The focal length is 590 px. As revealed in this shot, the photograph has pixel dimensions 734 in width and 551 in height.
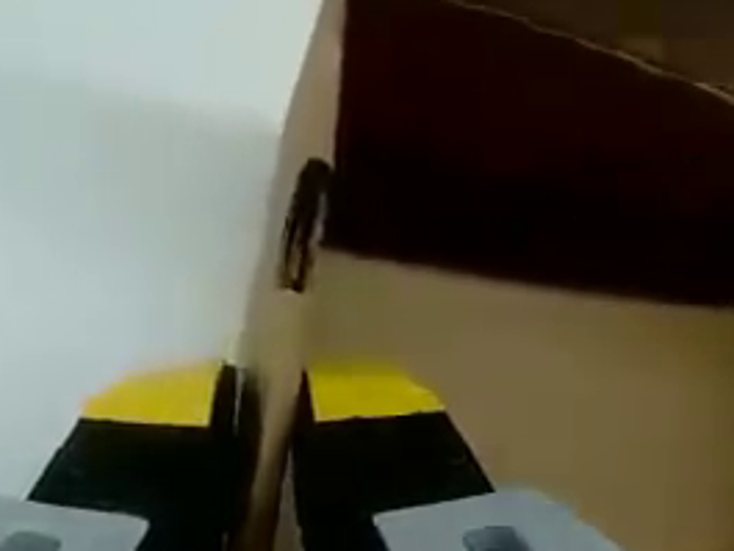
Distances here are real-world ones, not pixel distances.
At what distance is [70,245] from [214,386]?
0.344 feet

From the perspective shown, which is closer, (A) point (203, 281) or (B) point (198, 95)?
(A) point (203, 281)

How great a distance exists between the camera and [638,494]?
0.652 feet

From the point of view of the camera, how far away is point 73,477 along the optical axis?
0.239 feet

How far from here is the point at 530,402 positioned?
7.86 inches

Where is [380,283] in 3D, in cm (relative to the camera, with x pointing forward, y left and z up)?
(20.1, -0.5, -0.3)

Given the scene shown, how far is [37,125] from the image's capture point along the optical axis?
189mm

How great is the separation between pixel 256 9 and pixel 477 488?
238 millimetres

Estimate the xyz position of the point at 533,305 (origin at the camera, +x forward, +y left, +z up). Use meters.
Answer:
(0.216, -0.062, -0.014)

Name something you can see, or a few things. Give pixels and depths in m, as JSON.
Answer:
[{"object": "box", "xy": [580, 377], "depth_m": 0.210}]

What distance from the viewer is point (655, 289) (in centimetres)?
23.8

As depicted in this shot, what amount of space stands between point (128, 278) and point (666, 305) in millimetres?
216

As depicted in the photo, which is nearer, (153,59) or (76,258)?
(76,258)

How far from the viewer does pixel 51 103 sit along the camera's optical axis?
194 millimetres

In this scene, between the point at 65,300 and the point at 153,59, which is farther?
the point at 153,59

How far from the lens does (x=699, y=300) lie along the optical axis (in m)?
0.24

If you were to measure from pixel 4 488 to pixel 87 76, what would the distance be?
6.31 inches

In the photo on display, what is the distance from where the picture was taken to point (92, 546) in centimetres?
6.1
